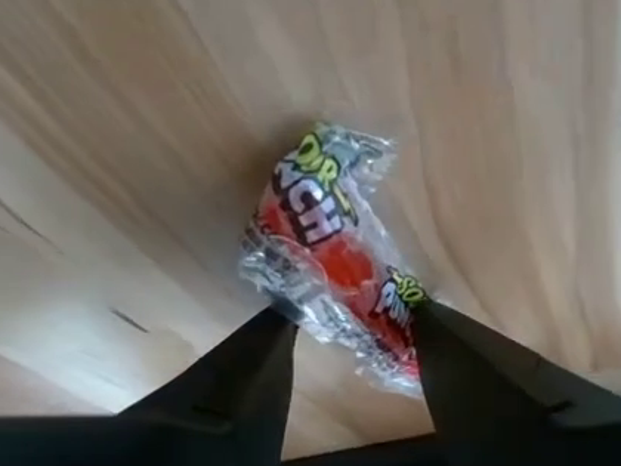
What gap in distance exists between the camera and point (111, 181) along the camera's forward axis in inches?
3.20

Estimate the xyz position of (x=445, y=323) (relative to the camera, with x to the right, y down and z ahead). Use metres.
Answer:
(0.025, 0.017, 0.090)

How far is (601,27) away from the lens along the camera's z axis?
0.212 ft

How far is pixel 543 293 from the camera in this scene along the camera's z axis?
0.362 ft

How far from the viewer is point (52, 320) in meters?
0.110

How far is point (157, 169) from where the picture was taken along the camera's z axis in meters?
0.080

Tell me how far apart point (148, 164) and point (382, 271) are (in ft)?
0.151

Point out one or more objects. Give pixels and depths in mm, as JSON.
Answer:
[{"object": "red candy stick", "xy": [334, 256], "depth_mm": 81}, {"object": "wrapper", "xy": [371, 336], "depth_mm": 98}]

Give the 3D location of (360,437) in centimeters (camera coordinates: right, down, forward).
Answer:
(1.9, 8.0, 18.7)

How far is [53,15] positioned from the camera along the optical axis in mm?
61

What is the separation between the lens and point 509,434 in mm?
65

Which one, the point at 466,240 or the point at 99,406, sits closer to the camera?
the point at 466,240

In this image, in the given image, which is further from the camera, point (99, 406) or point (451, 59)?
point (99, 406)

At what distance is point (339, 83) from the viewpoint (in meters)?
0.070

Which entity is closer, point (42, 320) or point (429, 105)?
point (429, 105)

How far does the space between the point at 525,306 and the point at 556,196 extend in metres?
0.037

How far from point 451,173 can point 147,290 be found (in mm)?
67

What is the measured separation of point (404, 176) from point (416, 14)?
1.11 inches
